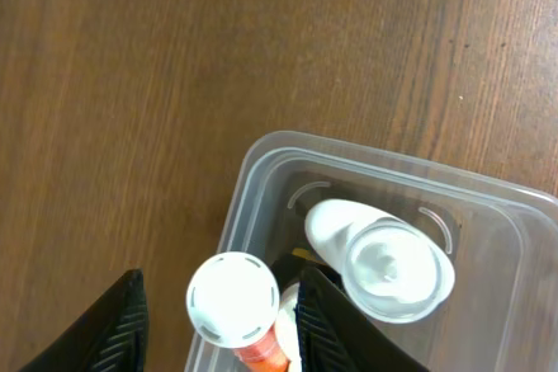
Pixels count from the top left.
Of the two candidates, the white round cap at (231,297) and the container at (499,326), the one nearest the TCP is the white round cap.
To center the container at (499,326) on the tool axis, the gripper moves 0.160 m right and 0.127 m down.
